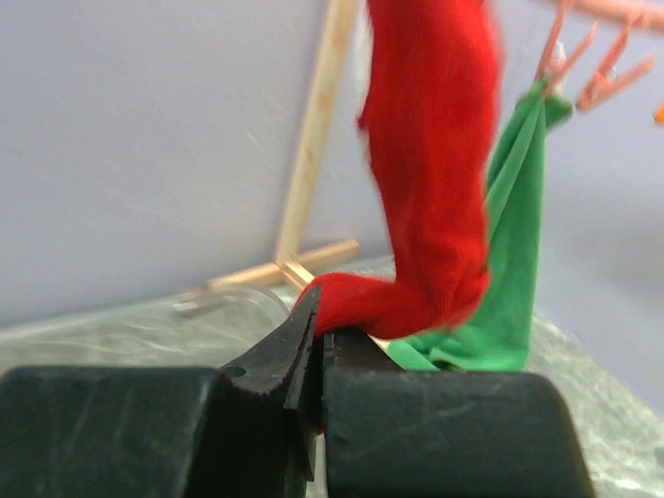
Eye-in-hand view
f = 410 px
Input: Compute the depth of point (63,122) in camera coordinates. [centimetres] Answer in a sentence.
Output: The camera is separated from point (63,122) by 33.3 centimetres.
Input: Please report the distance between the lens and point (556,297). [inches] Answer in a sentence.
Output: From the viewpoint of this photo, point (556,297) is 21.7 inches away.
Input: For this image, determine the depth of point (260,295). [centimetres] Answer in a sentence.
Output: The camera is separated from point (260,295) by 47.4 centimetres.
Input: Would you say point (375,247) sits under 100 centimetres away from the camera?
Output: yep
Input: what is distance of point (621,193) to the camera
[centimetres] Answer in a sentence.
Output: The range from the camera to point (621,193) is 47.2 centimetres.
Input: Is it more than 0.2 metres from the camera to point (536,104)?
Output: yep
